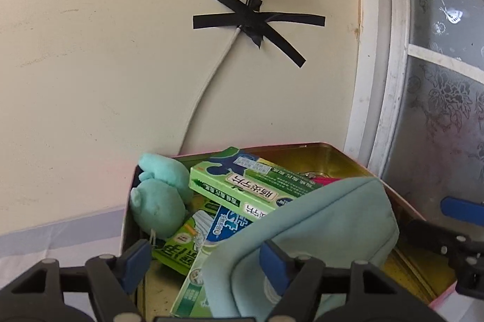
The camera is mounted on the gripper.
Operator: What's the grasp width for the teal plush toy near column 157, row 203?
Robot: I'd say 6.4 centimetres.
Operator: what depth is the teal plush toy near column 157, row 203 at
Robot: It's about 28.7 centimetres away.
